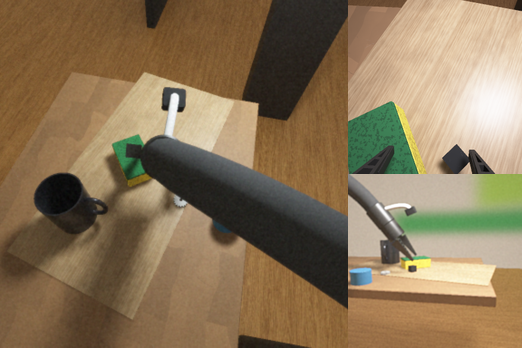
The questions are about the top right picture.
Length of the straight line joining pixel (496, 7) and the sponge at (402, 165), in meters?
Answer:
0.308 m
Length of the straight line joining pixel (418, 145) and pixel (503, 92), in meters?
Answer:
0.142 m
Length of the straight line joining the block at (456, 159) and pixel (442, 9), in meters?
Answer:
0.276 m
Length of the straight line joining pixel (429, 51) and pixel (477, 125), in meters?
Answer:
0.150 m
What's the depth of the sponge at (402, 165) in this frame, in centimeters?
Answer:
14.9 cm
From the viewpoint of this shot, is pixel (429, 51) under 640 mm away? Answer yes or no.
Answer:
Yes
